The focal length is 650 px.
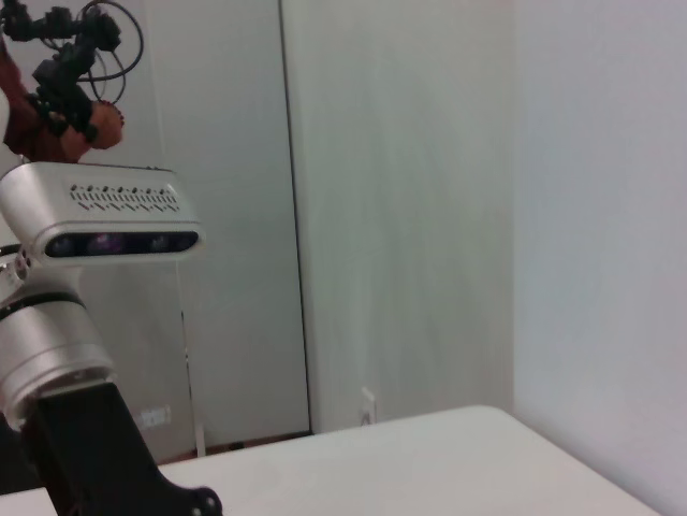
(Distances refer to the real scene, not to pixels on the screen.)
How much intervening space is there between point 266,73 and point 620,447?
4.737 ft

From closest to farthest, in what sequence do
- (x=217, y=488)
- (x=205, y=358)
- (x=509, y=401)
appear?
(x=217, y=488) → (x=509, y=401) → (x=205, y=358)

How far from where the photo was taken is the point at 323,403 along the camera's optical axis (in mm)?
1910

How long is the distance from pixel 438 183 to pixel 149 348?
3.482 ft

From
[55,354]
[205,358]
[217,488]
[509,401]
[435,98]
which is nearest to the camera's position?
[55,354]

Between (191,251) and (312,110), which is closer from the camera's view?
(191,251)

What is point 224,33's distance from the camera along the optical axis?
1.73m

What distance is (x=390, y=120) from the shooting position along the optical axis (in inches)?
51.81

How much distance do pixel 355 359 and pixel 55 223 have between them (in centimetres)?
132.6

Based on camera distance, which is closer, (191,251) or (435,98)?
(191,251)

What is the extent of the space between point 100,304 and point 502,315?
1.17 m

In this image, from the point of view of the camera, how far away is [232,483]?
1.948ft

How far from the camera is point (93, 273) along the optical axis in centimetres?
174.5

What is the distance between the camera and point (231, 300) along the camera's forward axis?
1899mm

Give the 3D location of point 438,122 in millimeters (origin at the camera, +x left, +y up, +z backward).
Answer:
(-155, 244, -1151)

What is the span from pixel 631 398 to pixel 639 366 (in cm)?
3.3

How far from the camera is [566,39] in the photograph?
0.61 metres

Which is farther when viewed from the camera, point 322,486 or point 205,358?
point 205,358

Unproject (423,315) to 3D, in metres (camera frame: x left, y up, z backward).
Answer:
(-0.143, -0.110, -1.279)

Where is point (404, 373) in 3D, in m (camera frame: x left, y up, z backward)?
(-0.114, -0.243, -1.388)

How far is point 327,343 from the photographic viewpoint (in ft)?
5.92

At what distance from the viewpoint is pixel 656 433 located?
1.825 ft

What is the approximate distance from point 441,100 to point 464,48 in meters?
0.10
